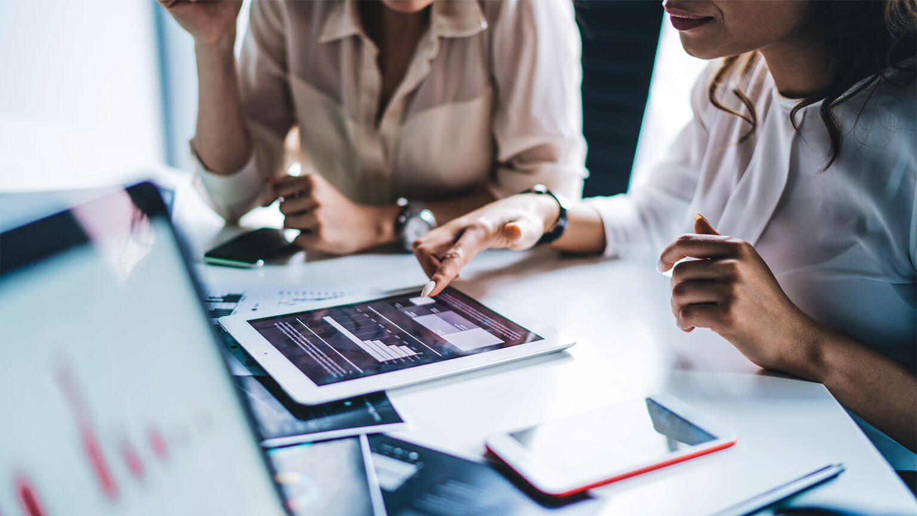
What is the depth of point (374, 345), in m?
0.56
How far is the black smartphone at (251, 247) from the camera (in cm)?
81.6
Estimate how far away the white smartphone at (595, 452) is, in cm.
42.4
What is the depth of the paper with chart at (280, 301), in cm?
66.5
